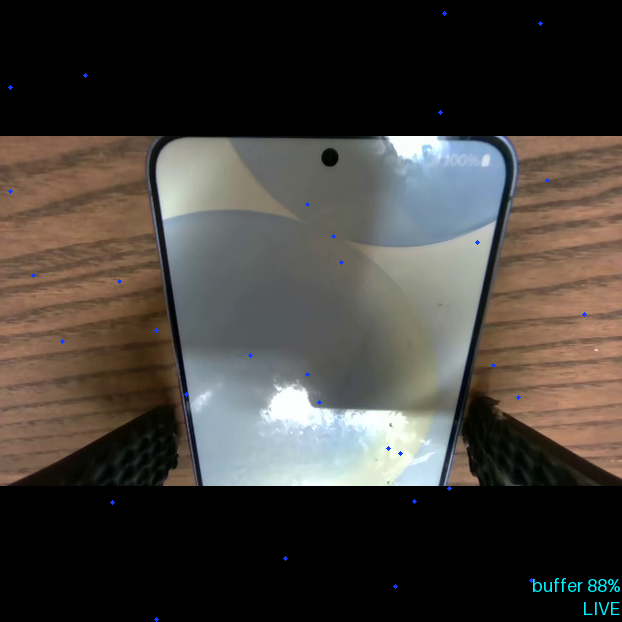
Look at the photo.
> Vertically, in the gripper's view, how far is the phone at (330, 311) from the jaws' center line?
Approximately 3.9 cm up.
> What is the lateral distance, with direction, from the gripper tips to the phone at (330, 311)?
It's 0.5 cm right.
